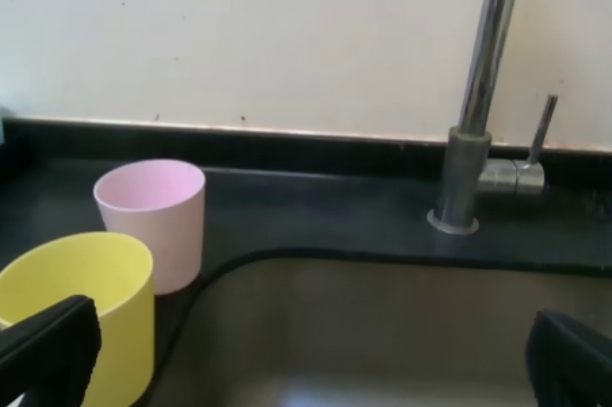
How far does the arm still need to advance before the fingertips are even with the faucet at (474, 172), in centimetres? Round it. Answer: Along the tool axis, the faucet at (474, 172) sits beyond the tool tip by 26 centimetres.
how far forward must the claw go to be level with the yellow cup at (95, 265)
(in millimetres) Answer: In the pointing direction, the distance still to close between the jaws and the yellow cup at (95, 265) is 106 millimetres.
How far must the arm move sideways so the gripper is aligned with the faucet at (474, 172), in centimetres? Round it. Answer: The horizontal offset in the image from the tool tip to the faucet at (474, 172) is 12 centimetres to the right.
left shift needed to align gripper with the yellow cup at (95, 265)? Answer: Yep.
